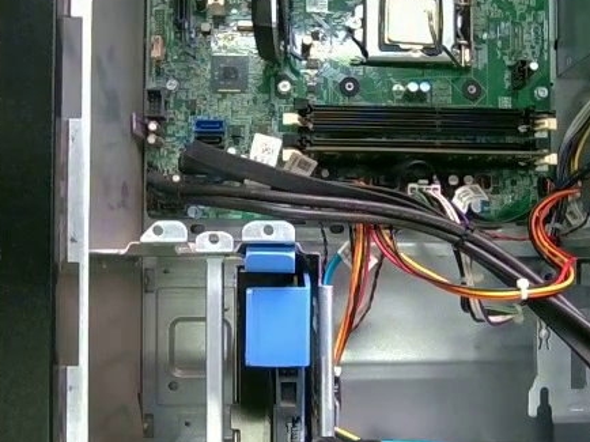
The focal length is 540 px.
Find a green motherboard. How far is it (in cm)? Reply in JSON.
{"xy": [205, 70], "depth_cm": 32.1}
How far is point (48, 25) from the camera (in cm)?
16.0
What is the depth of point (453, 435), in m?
0.338
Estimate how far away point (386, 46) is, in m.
0.321
